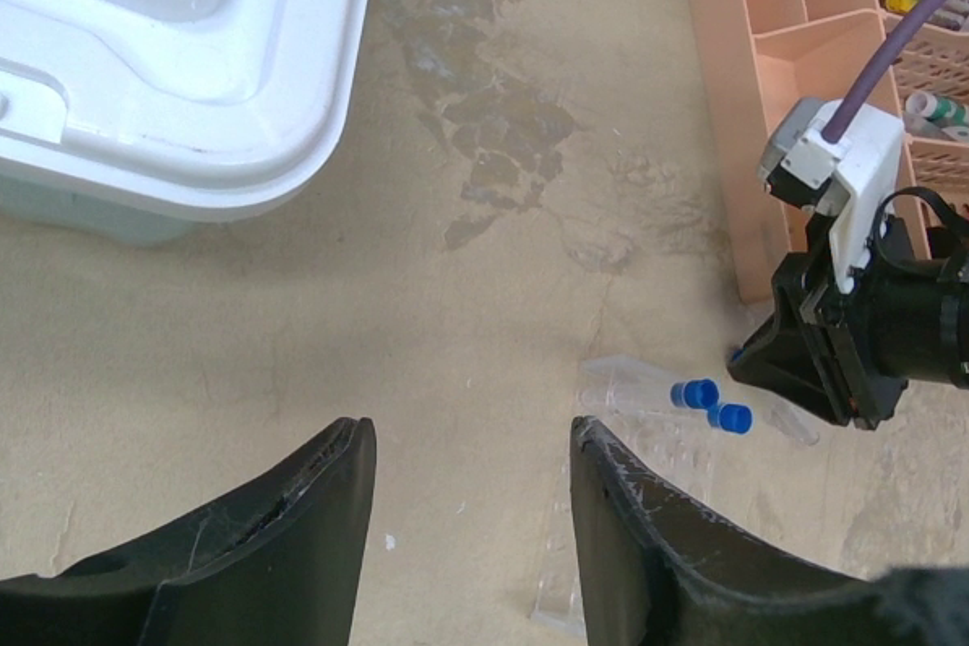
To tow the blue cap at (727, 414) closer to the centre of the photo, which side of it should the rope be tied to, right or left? left
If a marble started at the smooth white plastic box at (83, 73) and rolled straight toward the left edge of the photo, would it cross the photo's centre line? no
